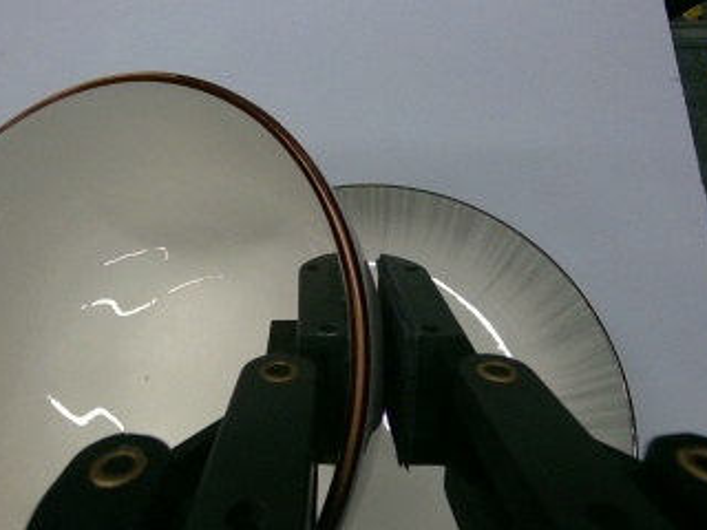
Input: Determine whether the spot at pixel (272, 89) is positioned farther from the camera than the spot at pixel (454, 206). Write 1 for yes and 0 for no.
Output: 1
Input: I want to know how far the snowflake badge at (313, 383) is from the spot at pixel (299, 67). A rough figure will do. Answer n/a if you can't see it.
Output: n/a
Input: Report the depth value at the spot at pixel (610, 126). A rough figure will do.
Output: 246 millimetres
